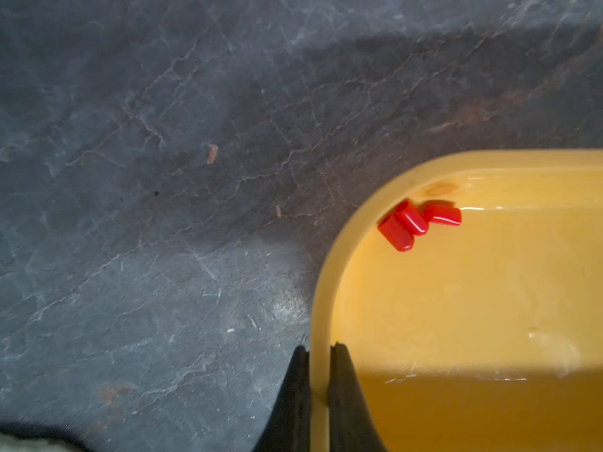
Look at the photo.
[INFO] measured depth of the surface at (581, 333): 5.6 inches
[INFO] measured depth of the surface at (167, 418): 6.3 inches
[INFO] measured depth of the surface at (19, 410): 6.0 inches
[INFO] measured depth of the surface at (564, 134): 4.9 inches
